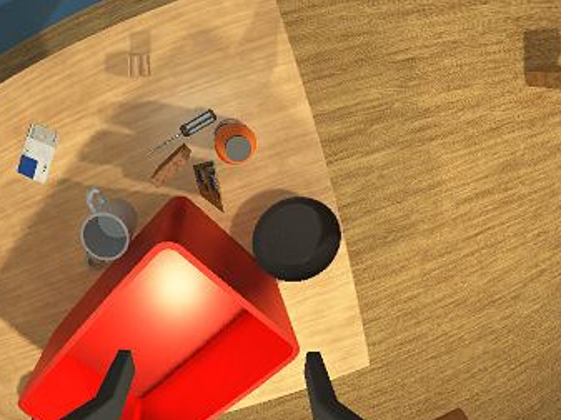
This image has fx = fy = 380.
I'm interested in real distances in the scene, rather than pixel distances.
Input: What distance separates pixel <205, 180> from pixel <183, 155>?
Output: 5.4 centimetres
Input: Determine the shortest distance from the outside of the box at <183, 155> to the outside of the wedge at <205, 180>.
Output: 1.8 centimetres
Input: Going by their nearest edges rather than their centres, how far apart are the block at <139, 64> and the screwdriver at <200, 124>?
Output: 8.6 centimetres
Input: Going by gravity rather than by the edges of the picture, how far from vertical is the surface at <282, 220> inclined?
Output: 89 deg
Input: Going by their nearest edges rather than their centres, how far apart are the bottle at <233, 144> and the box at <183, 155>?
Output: 3.7 centimetres
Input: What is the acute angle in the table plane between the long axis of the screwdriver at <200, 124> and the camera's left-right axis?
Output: 27 deg
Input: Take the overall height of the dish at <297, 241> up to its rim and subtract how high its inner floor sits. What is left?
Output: 2.6 centimetres
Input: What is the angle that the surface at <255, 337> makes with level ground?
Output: 90 deg
